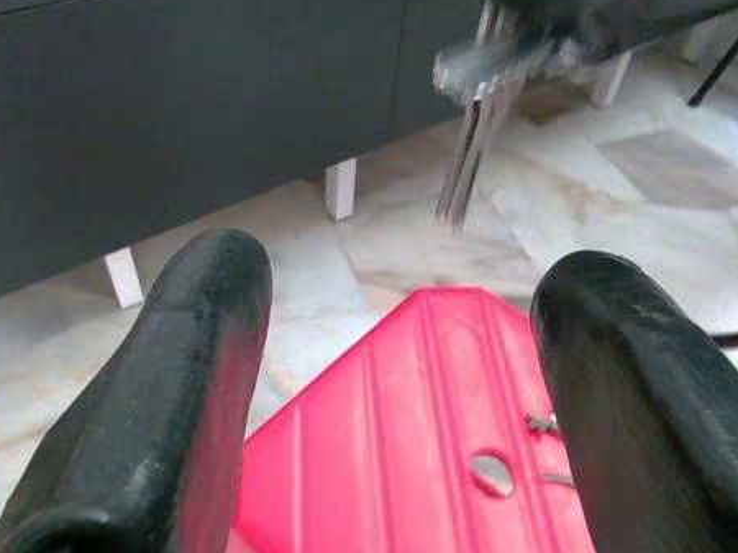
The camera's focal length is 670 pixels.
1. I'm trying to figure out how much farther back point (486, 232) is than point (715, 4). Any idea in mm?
1126
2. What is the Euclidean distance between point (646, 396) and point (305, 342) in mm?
975
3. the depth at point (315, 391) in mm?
477
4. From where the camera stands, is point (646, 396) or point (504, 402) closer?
point (646, 396)
